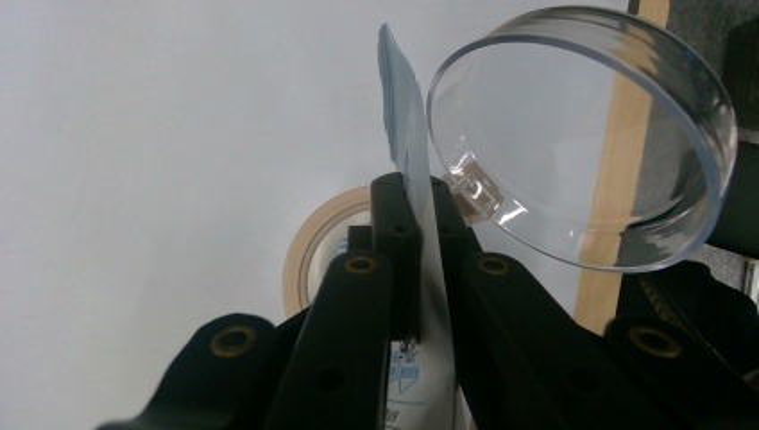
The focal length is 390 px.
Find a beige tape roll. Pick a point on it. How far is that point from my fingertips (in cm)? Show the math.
Where the fingertips would meet: at (414, 222), depth ≈ 11.2 cm
Beige tape roll: at (346, 208), depth ≈ 15.5 cm
Forward = object depth - fingertip depth = 15.5 - 11.2 = 4.3 cm
Right of the fingertips ≈ -2.3 cm
Down from the fingertips ≈ -0.5 cm
Straight-line distance = √(forward² + right² + down²) = √(4.3² + (-2.3)² + (-0.5)²) = 4.9 cm
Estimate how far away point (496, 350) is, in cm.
6.3
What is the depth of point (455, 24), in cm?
26.5
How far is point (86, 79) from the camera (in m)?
0.24
